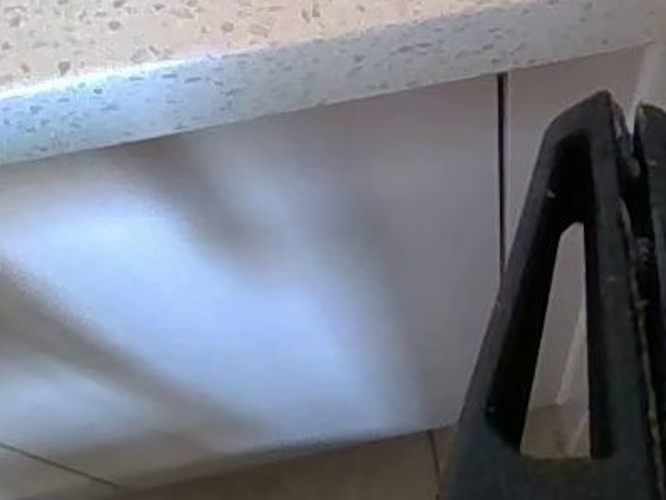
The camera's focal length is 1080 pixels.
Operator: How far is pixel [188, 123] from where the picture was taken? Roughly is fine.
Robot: 13 in
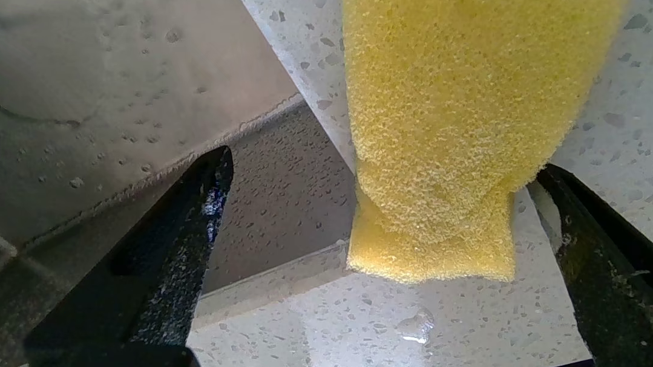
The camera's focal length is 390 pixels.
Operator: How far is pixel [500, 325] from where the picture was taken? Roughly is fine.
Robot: 7 in
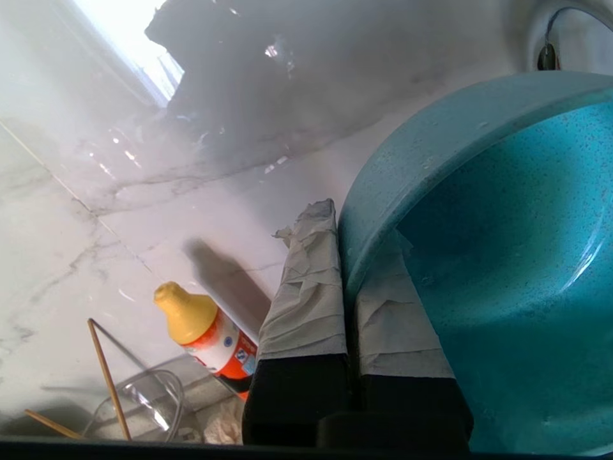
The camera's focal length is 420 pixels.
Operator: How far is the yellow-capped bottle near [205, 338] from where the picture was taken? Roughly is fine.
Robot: 15 in
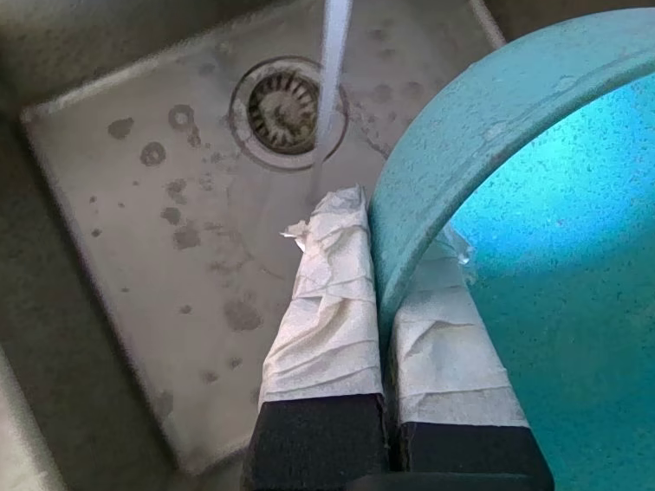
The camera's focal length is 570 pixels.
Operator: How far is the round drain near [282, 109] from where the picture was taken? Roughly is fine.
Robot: 22 in
